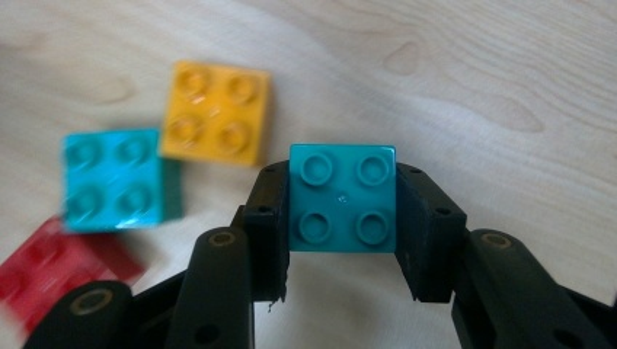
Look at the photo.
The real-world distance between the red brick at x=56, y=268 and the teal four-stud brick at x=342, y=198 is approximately 3.7 in.
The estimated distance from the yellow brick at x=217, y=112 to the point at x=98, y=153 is 1.6 in.
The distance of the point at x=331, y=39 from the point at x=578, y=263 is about 4.9 in.
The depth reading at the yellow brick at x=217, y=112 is 4.0 in.
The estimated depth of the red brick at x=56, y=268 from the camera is 3.9 in.
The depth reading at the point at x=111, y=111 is 4.8 in.
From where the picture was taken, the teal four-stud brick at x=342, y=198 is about 3.5 in away.
